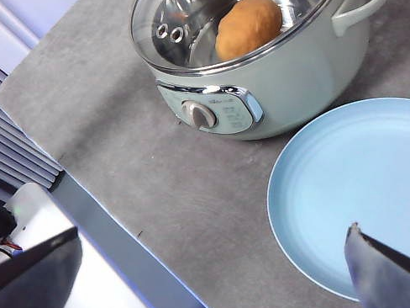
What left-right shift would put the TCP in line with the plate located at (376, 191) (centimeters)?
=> right by 15.5 cm
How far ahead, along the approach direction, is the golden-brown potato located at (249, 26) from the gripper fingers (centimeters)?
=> 31.1 cm
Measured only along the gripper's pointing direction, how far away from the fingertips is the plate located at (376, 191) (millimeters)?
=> 213 mm
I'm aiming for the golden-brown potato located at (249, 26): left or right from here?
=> right
